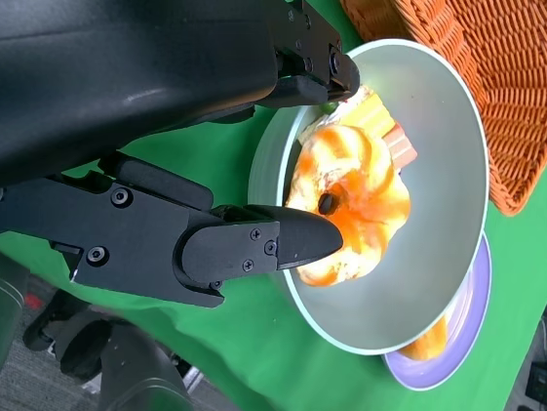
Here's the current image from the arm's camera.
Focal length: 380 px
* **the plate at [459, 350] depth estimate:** 44.4 centimeters
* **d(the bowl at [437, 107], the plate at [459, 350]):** 30.6 centimeters
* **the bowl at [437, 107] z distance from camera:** 28.7 centimeters
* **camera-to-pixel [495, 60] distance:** 40.4 centimeters
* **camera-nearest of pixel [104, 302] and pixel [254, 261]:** pixel [254, 261]
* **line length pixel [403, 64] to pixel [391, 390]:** 33.5 centimeters
